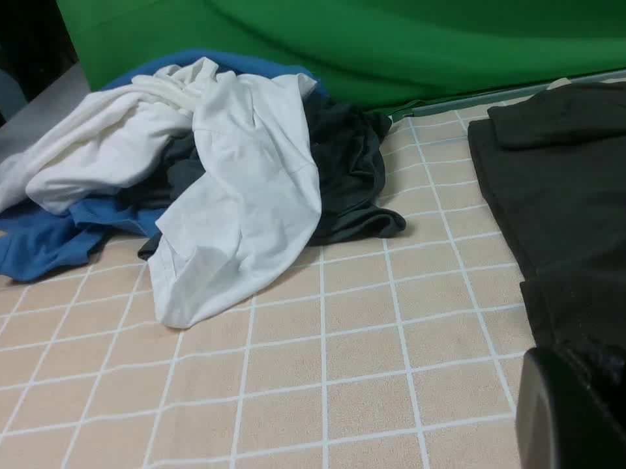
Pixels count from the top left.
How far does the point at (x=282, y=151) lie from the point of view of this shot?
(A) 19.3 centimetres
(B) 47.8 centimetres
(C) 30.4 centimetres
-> (B) 47.8 centimetres
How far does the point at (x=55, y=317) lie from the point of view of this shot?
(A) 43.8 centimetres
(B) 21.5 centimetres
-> (A) 43.8 centimetres
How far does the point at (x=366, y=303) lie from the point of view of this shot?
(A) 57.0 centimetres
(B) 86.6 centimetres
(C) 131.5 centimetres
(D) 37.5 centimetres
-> (D) 37.5 centimetres
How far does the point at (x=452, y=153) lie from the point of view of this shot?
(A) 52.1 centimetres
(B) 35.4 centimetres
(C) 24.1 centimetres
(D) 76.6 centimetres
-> (A) 52.1 centimetres
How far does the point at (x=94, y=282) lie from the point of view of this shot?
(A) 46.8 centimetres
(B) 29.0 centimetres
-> (A) 46.8 centimetres
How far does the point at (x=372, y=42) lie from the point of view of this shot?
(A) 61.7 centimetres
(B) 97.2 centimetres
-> (A) 61.7 centimetres
